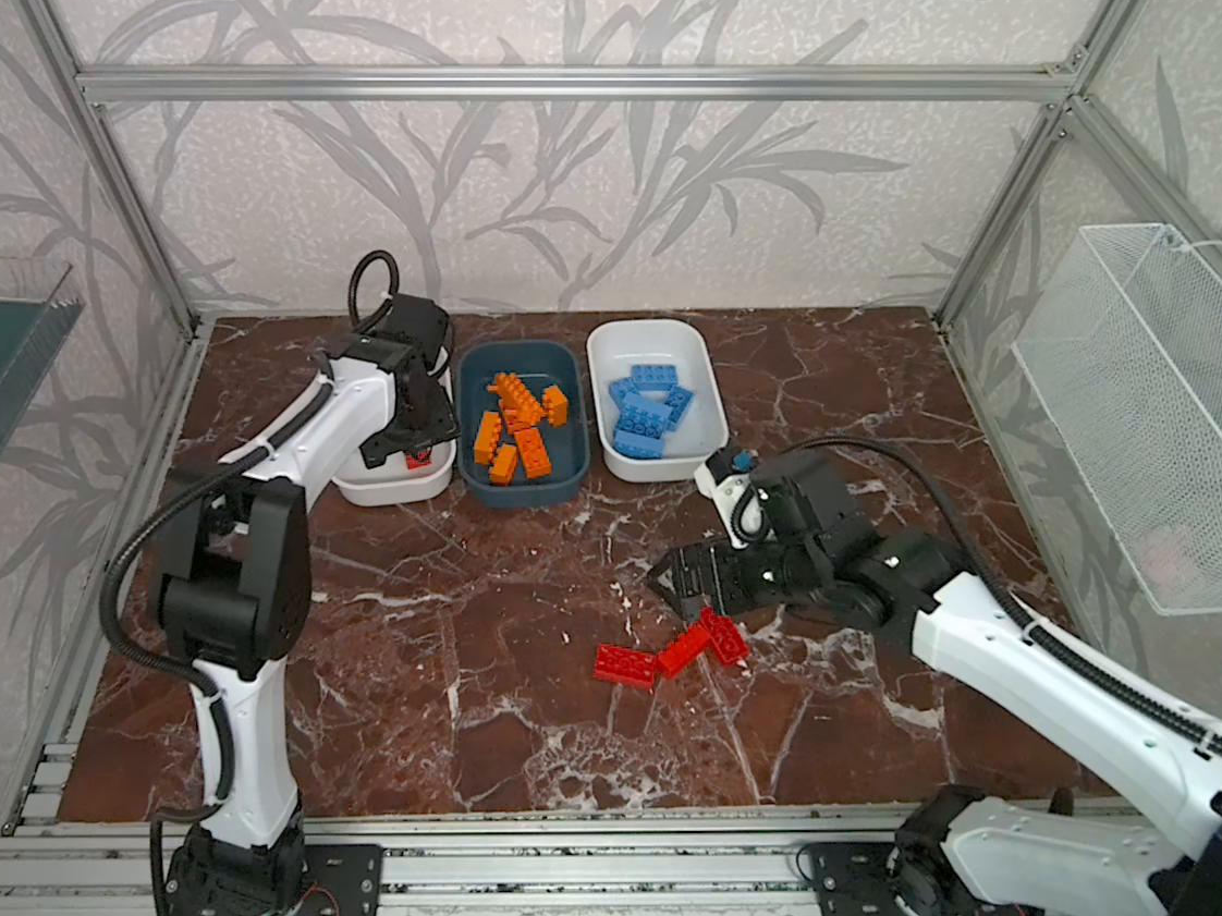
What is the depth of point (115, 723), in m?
0.847
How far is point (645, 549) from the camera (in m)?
0.980
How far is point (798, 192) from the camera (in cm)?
111.1
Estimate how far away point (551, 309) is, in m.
1.269
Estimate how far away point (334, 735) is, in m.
0.844
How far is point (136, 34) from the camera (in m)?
0.928
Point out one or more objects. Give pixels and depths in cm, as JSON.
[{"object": "orange lego brick", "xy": [501, 473], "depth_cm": 102.5}, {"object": "red lego brick tilted", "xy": [676, 658], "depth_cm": 87.4}, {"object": "small orange lego brick", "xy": [553, 404], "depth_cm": 107.0}, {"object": "blue lego brick held", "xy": [646, 378], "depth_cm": 113.1}, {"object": "long orange lego brick", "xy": [514, 398], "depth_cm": 108.4}, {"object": "blue lego brick", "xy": [622, 391], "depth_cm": 110.9}]
